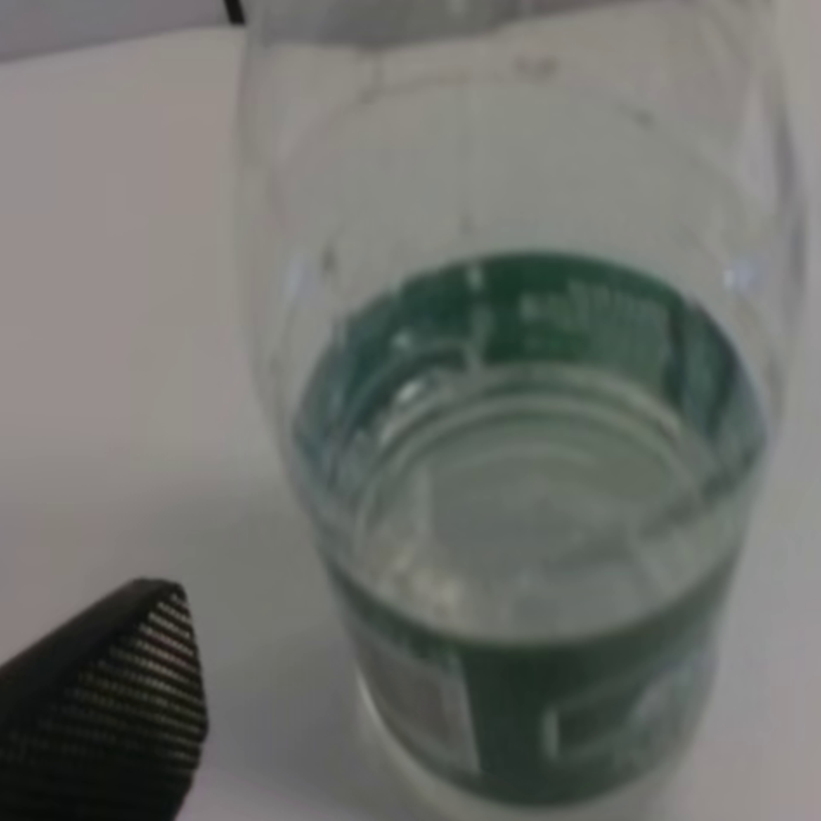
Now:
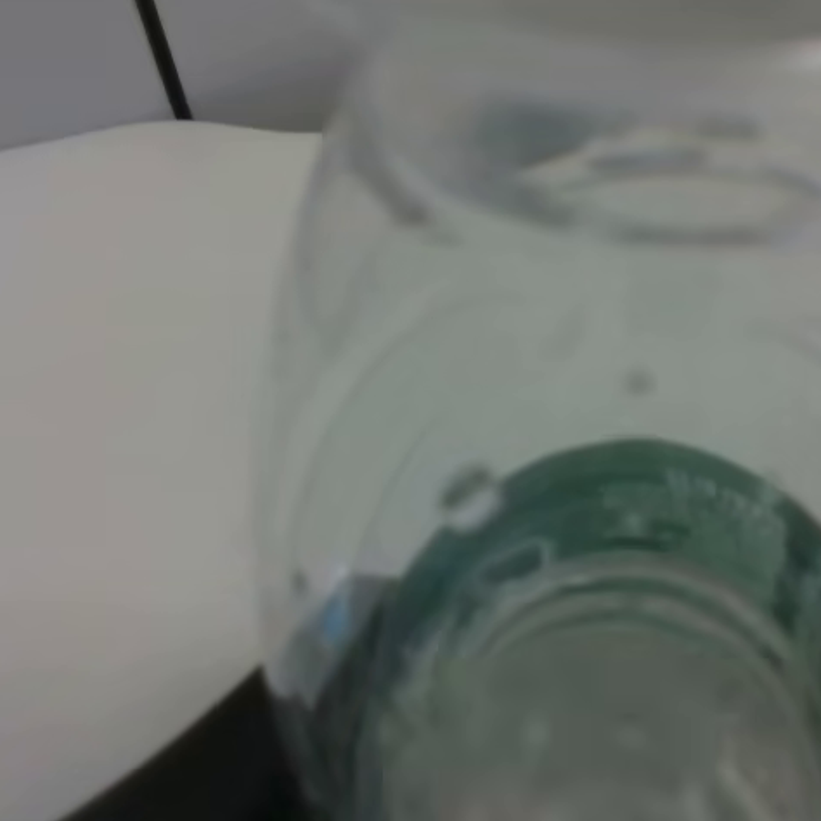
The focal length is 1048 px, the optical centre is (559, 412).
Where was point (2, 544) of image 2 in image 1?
[111, 386]
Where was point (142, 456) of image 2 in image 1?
[223, 325]
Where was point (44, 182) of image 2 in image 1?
[127, 104]
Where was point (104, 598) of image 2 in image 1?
[197, 428]
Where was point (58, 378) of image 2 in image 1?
[149, 262]
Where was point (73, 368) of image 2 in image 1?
[162, 254]
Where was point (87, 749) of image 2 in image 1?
[188, 534]
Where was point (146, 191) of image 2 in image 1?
[216, 114]
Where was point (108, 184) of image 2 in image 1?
[183, 107]
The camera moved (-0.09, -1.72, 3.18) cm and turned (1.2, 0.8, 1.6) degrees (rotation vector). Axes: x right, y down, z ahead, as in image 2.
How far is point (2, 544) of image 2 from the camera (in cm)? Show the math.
Match in image 1: (111, 386)
Lens distortion: small
With the camera's turn undone = (111, 386) rotated by (-1.2, -0.8, -1.6) degrees = (93, 421)
Parallax in y = 421 - 544 = -123 px
Pixels from centre = 421 - 412 = 9 px
Depth = (focal length * move down - pixels from centre * move ahead) / parallax = (1048 * (-1.72) - 9 * 3.18) / (-123) = (-1802.56 - 28.62) / (-123) = -1831.18 / (-123) = 14.9 cm
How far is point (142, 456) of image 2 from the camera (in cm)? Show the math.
Match in image 1: (223, 325)
Lens distortion: small
With the camera's turn undone = (223, 325) rotated by (-1.2, -0.8, -1.6) degrees = (205, 356)
Parallax in y = 356 - 456 = -100 px
Pixels from centre = 356 - 412 = -56 px
Depth = (focal length * move down - pixels from centre * move ahead) / parallax = (1048 * (-1.72) - (-56) * 3.18) / (-100) = (-1802.56 - (-178.08)) / (-100) = -1624.48 / (-100) = 16.2 cm
